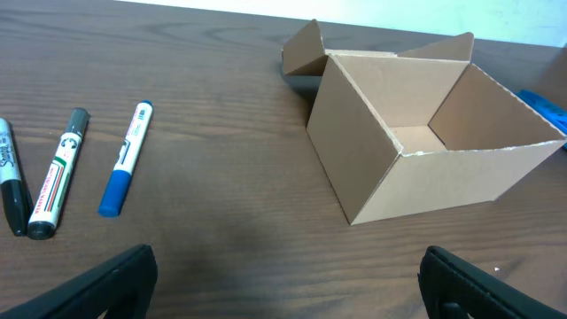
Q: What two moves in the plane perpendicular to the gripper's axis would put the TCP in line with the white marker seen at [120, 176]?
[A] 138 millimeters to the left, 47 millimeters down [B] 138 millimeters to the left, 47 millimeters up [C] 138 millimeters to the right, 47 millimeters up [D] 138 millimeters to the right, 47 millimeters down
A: A
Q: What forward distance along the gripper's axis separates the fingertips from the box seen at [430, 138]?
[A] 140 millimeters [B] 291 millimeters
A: B
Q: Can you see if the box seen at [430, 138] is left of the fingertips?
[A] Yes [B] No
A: B
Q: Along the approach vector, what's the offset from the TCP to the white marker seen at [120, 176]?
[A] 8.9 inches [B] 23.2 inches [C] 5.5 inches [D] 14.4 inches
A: C
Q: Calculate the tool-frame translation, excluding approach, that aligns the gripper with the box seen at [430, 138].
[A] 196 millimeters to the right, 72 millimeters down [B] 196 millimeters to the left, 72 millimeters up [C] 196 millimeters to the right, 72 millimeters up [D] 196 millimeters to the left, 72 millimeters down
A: A
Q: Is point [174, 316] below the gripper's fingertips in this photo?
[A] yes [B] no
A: A
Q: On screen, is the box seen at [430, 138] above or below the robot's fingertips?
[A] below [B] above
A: B
